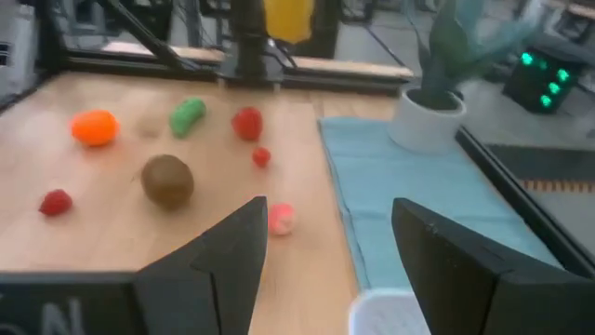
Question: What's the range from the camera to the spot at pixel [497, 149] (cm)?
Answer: About 213.7 cm.

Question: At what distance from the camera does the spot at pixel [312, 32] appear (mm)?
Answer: Somewhere near 262 mm.

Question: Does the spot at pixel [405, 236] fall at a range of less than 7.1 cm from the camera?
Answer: Nope

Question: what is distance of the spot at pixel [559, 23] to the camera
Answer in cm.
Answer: I'd estimate 283.6 cm.

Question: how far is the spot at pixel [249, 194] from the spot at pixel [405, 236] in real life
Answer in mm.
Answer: It comes to 286 mm.

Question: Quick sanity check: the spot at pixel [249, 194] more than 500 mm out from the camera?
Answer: Nope

